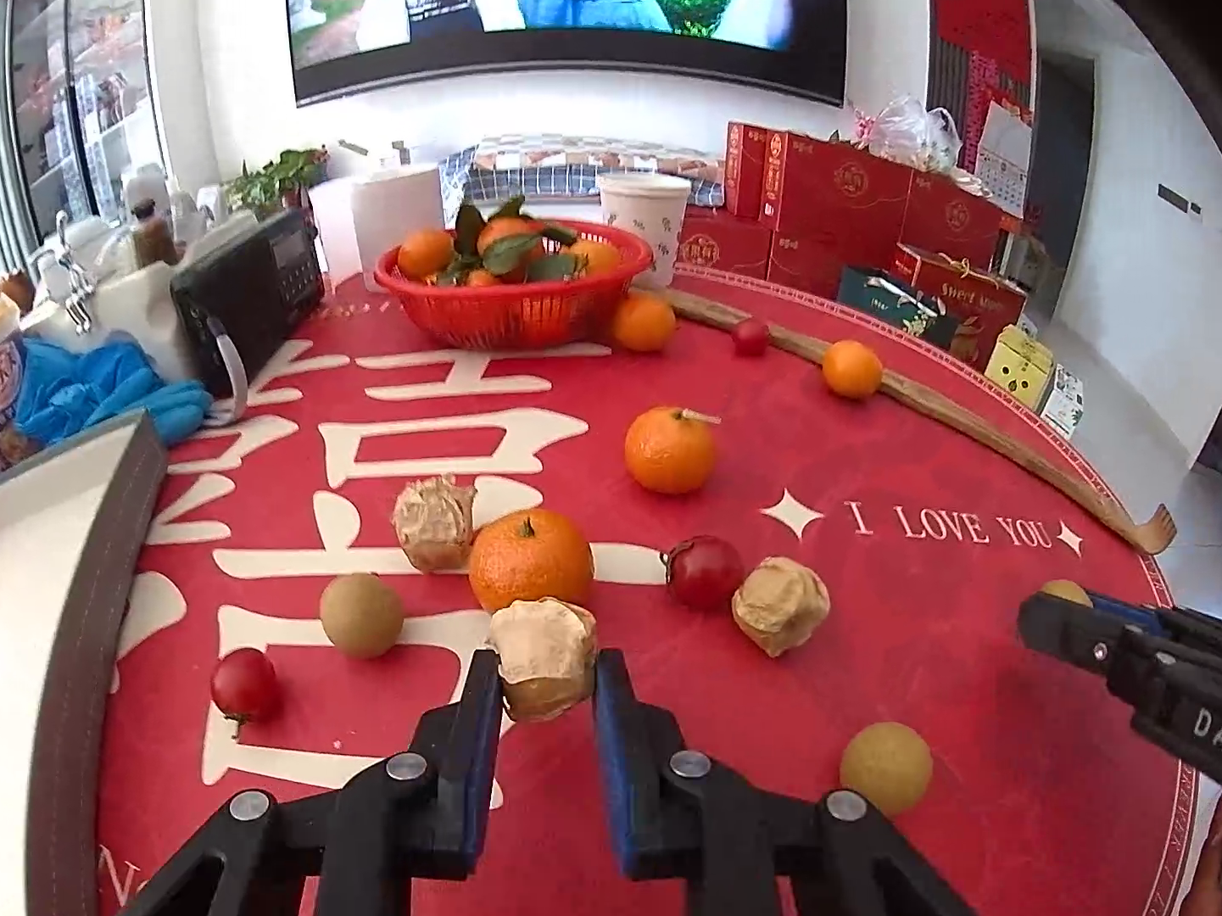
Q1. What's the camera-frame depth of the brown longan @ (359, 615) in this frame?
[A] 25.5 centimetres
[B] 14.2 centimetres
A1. B

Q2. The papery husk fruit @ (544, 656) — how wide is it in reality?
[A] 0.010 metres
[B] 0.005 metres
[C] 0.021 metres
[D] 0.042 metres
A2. C

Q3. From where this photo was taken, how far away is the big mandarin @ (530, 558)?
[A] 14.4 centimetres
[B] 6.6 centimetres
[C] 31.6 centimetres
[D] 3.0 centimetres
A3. A

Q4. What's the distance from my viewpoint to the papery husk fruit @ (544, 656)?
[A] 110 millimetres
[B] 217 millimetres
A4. A

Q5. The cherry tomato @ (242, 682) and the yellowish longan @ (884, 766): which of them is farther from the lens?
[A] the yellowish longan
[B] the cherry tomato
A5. B

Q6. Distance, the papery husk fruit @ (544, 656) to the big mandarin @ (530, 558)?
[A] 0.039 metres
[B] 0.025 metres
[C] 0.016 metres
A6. A

